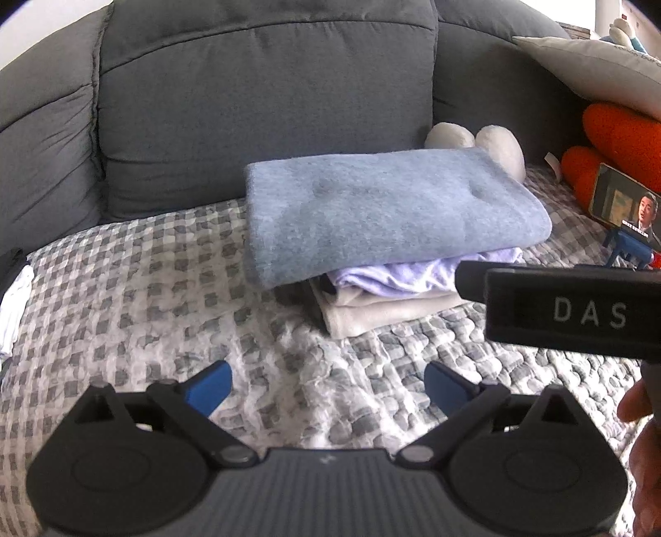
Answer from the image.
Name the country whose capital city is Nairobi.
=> Nairobi is the capital of Kenya.
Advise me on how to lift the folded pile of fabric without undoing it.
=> Support the whole pile from underneath and keep it level so the layers don't slide or unfold.
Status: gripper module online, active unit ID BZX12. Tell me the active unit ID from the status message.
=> The active unit ID is BZX12.
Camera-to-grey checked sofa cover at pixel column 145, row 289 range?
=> 297 millimeters
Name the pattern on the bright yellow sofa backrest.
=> The backrest is plain dark grey, not yellow.
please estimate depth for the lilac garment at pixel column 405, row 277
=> 231 millimeters
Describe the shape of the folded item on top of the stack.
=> Roughly rectangular, with rounded folded edges.
